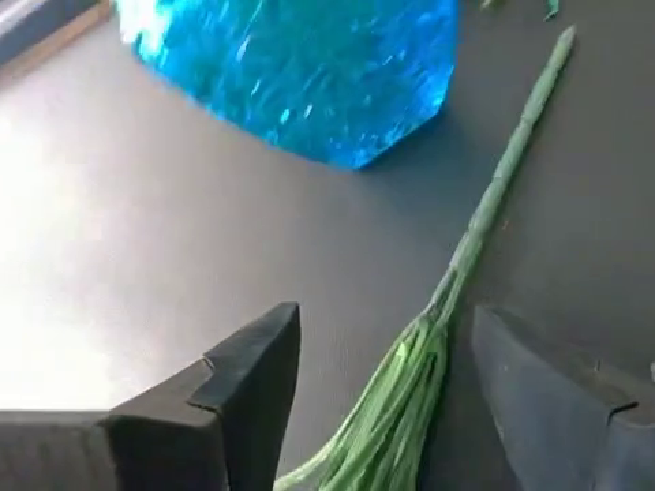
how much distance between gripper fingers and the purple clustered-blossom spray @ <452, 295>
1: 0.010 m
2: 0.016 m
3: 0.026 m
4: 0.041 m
4
